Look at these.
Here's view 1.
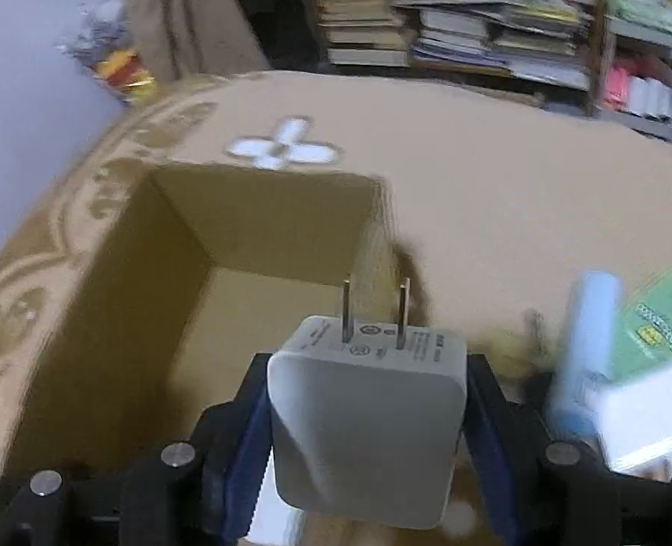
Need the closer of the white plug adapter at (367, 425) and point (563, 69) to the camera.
The white plug adapter at (367, 425).
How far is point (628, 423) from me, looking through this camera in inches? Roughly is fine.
8 inches.
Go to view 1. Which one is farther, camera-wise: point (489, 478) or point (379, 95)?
Point (379, 95).
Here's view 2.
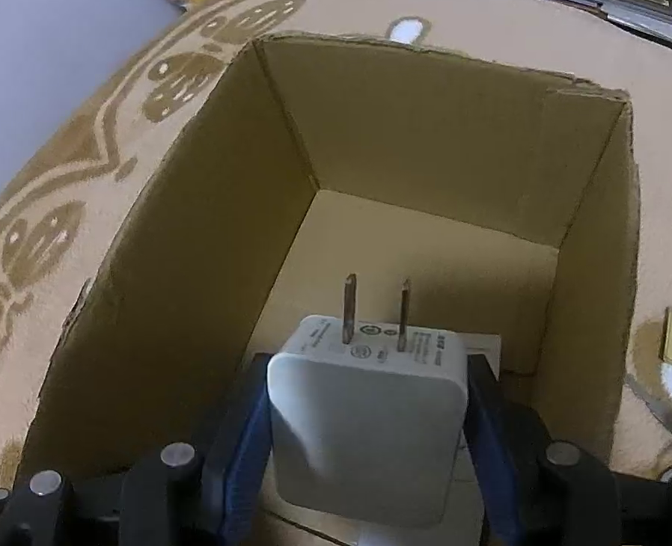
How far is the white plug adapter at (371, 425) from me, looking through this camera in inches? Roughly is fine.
4 inches.
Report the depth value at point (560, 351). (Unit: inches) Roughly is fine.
6 inches.
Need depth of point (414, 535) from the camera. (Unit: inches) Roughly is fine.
6 inches.
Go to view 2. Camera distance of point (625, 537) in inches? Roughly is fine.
2 inches.
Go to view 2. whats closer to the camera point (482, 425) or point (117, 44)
Point (482, 425).
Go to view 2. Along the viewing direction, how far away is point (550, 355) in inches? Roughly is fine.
7 inches.
